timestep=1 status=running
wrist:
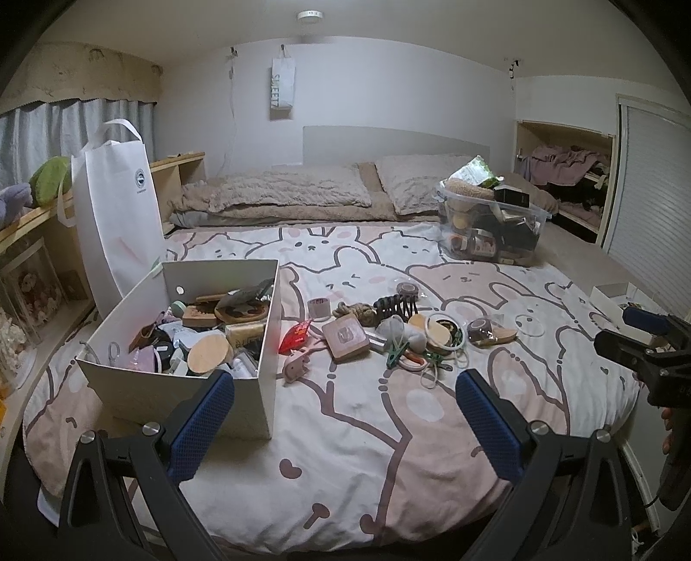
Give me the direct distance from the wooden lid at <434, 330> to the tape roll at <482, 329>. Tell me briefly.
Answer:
Estimated: 92 millimetres.
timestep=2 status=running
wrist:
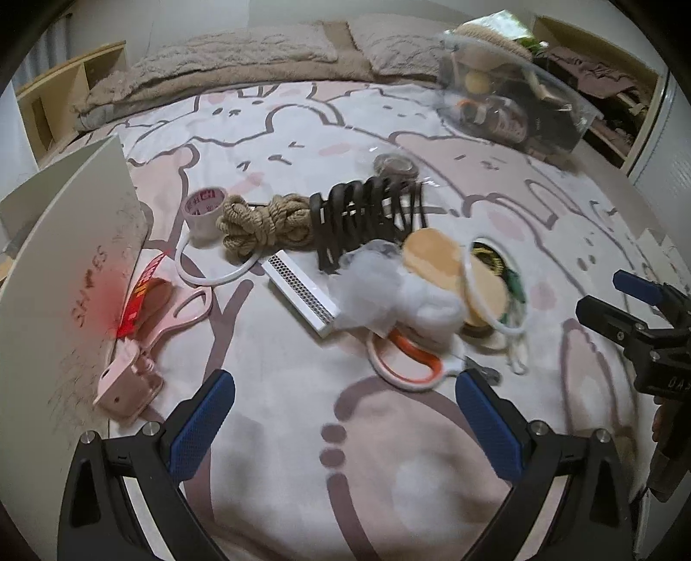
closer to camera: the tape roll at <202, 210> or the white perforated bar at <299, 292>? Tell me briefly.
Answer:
The white perforated bar, by the look of it.
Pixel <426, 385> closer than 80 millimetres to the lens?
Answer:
no
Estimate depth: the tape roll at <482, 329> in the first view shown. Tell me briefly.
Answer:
Its depth is about 429 millimetres.
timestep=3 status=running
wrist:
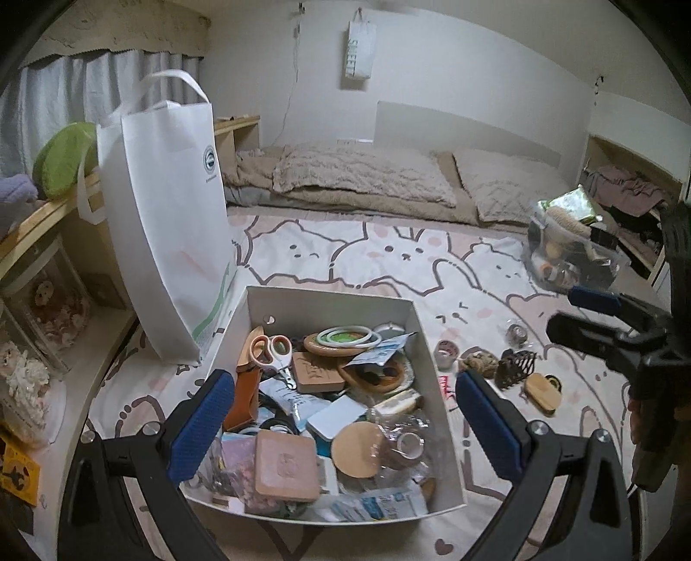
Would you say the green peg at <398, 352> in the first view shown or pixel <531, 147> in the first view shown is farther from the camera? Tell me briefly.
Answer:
Pixel <531, 147> in the first view shown, it's more distant.
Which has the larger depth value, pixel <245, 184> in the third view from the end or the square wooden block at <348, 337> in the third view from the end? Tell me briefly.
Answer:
It's pixel <245, 184> in the third view from the end.
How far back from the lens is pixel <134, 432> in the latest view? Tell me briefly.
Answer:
Estimated at 262 millimetres.
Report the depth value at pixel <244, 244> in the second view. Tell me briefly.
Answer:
About 191 millimetres from the camera.
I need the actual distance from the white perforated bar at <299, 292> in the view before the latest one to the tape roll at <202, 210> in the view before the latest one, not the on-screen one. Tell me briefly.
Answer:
129 millimetres
